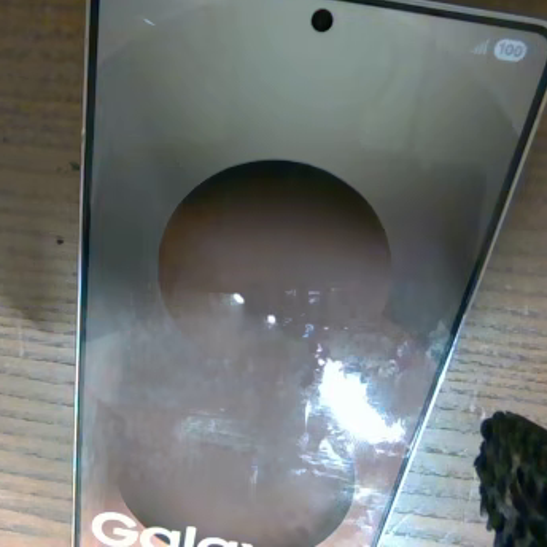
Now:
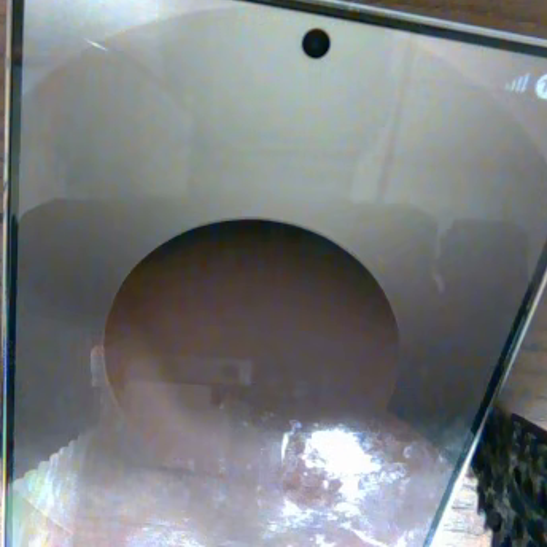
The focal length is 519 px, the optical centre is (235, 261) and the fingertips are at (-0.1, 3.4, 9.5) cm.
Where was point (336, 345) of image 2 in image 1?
[344, 266]
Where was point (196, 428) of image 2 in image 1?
[230, 332]
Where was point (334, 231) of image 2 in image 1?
[340, 170]
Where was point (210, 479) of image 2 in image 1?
[241, 375]
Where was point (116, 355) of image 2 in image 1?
[166, 276]
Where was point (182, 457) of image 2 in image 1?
[218, 356]
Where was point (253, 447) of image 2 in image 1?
[276, 347]
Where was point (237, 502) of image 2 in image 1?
[263, 394]
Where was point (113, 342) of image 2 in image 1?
[164, 266]
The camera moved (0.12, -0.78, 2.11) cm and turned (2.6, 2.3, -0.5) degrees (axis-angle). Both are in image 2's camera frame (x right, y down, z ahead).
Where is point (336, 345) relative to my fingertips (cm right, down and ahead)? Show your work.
Match in image 1: (344, 266)
Lens distortion: small
Without the rotation = (344, 266) rotated by (-2.6, -2.3, 0.5) degrees = (322, 290)
Shift in y = 290 - 345 = -55 px
Pixels from centre = 290 - 261 = 29 px
Depth = (focal length × move down - pixels from centre × move ahead) / shift = (519 × (-0.78) - 29 × 2.11) / (-55) = (-404.82 - 61.19) / (-55) = -466.01 / (-55) = 8.5 cm
Right of the camera = (x - centre x) × depth / focal length = (336 - 235) × 8.5 / 519 = 1.7 cm
Down from the camera = (y - centre y) × depth / focal length = (345 - 261) × 8.5 / 519 = 1.4 cm
Offset = (right, down, depth) - fingertips = (1.7, 1.4, 8.5) - (-0.1, 3.4, 9.5) = (1.8, -2.0, -1.0) cm
Between the fingers? no
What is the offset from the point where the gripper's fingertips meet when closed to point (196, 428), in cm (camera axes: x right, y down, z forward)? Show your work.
Match in image 1: (230, 332)
Lens distortion: small
Without the rotation = (230, 332) rotated by (-2.6, -2.3, 0.5) degrees = (208, 356)
Shift in y = 356 - 428 = -72 px
Pixels from centre = 356 - 261 = 95 px
Depth = (focal length × move down - pixels from centre × move ahead) / shift = (519 × (-0.78) - 95 × 2.11) / (-72) = (-404.82 - 200.45) / (-72) = -605.27 / (-72) = 8.4 cm
Right of the camera = (x - centre x) × depth / focal length = (196 - 235) × 8.4 / 519 = -0.6 cm
Down from the camera = (y - centre y) × depth / focal length = (428 - 261) × 8.4 / 519 = 2.7 cm
Offset = (right, down, depth) - fingertips = (-0.6, 2.7, 8.4) - (-0.1, 3.4, 9.5) = (-0.5, -0.7, -1.1) cm
Between the fingers? maybe
